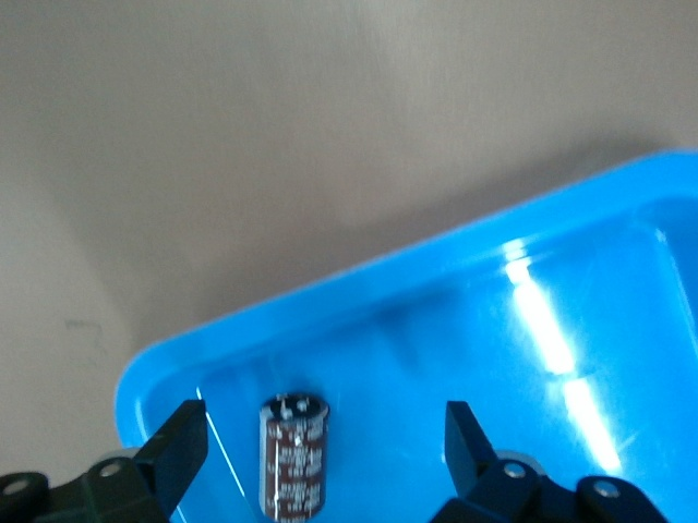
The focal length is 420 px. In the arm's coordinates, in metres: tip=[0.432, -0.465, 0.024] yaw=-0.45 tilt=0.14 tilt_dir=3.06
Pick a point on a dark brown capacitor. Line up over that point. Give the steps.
Dark brown capacitor: pixel (292, 455)
Where the gripper would land: (336, 396)
Offset right in the image ≈ -0.016 m
Offset up in the image ≈ -0.019 m
Image right, in the arm's axes = (cos(yaw), sin(yaw)) = (cos(-0.45), sin(-0.45)) = (0.900, -0.435)
Image up, in the arm's axes = (-sin(yaw), cos(yaw)) = (0.435, 0.900)
Move = offset right × image right + offset up × image up = -0.016 × (0.900, -0.435) + (-0.019) × (0.435, 0.900) = (-0.023, -0.010) m
Goal = tip + move = (0.432, -0.465) + (-0.023, -0.010) = (0.409, -0.475) m
Distance to move = √((-0.023)² + (-0.010)²) = 0.025 m
Already lined up (within 0.02 m)? 0.025 ≥ 0.02, so no
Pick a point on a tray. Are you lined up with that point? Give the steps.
Tray: pixel (383, 286)
Where the gripper would land: (336, 396)
Offset right in the image ≈ 0.023 m
Offset up in the image ≈ 0.056 m
Image right, in the arm's axes = (cos(yaw), sin(yaw)) = (cos(-0.45), sin(-0.45)) = (0.900, -0.435)
Image up, in the arm's axes = (-sin(yaw), cos(yaw)) = (0.435, 0.900)
Move = offset right × image right + offset up × image up = 0.023 × (0.900, -0.435) + 0.056 × (0.435, 0.900) = (0.045, 0.040) m
Goal = tip + move = (0.432, -0.465) + (0.045, 0.040) = (0.477, -0.425) m
Distance to move = √(0.045² + 0.040²) = 0.060 m
Lined up (within 0.02 m)? 0.060 ≥ 0.02, so no
